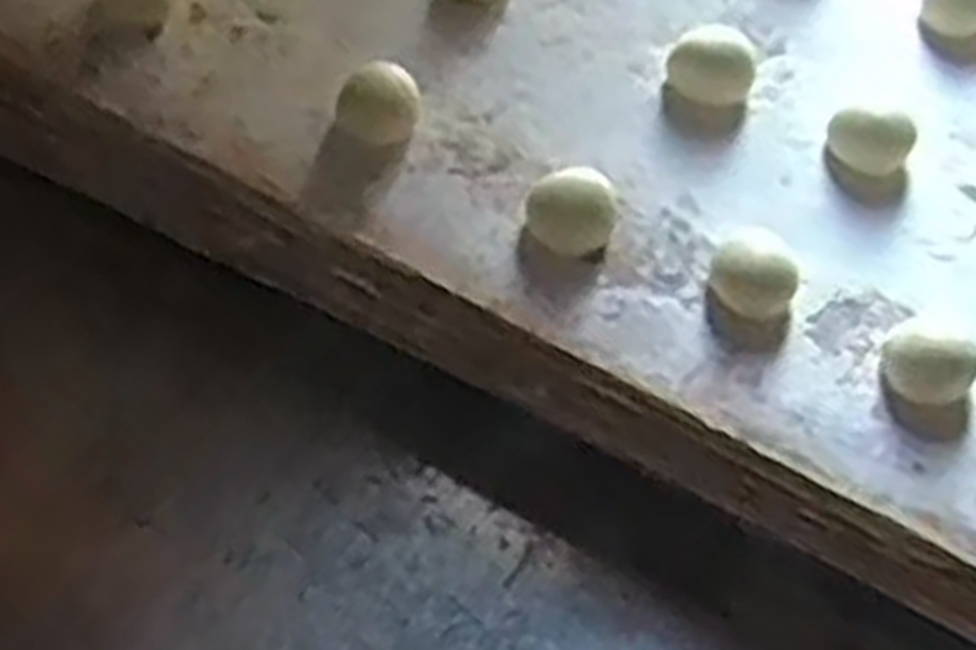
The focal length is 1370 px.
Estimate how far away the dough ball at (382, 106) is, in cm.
54.1
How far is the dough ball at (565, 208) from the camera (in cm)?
51.9
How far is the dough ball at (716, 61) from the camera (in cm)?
55.5
